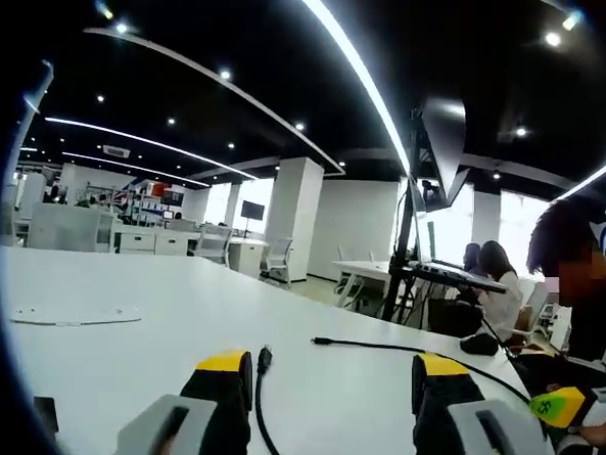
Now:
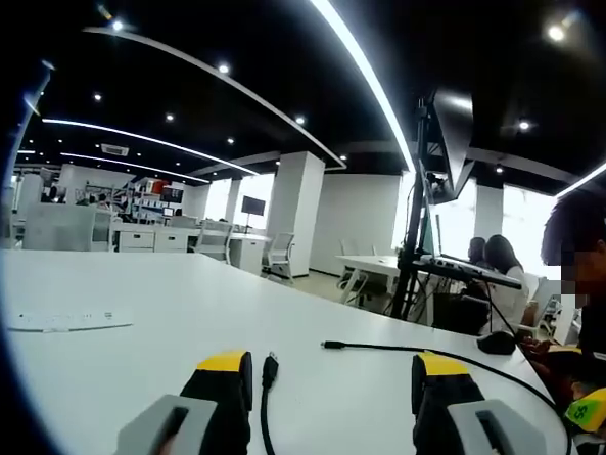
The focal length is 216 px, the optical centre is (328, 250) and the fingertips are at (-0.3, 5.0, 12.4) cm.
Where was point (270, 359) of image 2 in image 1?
[265, 350]
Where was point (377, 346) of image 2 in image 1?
[365, 344]
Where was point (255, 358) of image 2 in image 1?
[254, 352]
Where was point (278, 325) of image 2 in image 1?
[276, 325]
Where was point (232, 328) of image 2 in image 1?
[231, 329]
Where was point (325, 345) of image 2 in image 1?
[315, 341]
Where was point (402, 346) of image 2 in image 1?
[389, 345]
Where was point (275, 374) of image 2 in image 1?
[269, 363]
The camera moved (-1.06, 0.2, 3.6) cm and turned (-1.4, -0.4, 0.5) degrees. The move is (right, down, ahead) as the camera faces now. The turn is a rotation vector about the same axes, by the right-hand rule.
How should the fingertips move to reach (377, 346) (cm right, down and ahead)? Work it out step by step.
Same point in image 1: (365, 344)
Lens distortion: too large to triangulate
Depth by eye ≈ 30.2 cm
Right of the camera ≈ 7.5 cm
Down from the camera ≈ 14.6 cm
Offset = (right, down, depth) − fingertips = (7.5, 14.6, 30.2) − (-0.3, 5.0, 12.4) = (7.8, 9.6, 17.8) cm
Would the fingertips close on that exact spot? no
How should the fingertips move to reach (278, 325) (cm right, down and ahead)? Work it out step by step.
Same point in image 1: (276, 325)
Lens distortion: small
With the camera's turn undone = (276, 325) rotated by (1.4, 0.4, -0.5) degrees = (279, 319)
Shift in y = 319 − 325 = -6 px, too small to triangulate
Depth by eye ≈ 34.2 cm
Right of the camera ≈ -8.4 cm
Down from the camera ≈ 12.6 cm
Offset = (right, down, depth) − fingertips = (-8.4, 12.6, 34.2) − (-0.3, 5.0, 12.4) = (-8.1, 7.6, 21.8) cm
Would the fingertips close on that exact spot? no
